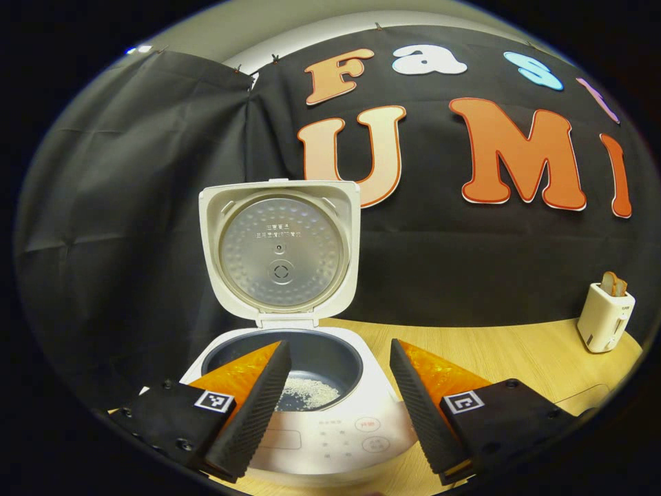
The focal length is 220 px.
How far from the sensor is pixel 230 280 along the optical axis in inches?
12.74

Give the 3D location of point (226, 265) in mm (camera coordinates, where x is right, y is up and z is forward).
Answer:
(-163, -30, 317)

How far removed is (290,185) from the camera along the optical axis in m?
0.29

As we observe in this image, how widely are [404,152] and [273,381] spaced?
53.7 cm

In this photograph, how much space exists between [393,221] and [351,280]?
250 millimetres

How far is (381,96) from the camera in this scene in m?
0.46

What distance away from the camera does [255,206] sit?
0.30 metres

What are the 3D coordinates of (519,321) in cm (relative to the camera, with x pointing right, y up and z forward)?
(53.0, -23.4, 41.3)

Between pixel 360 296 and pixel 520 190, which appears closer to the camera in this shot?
pixel 520 190

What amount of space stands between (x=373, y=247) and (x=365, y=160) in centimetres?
25.4

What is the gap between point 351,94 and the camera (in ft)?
1.68

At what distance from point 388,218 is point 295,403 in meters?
0.48

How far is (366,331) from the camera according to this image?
57.6 centimetres

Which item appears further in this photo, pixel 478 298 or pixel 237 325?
pixel 237 325

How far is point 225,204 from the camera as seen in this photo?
0.29 m

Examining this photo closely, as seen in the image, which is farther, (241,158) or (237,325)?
(241,158)

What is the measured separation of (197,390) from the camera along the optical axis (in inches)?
2.51
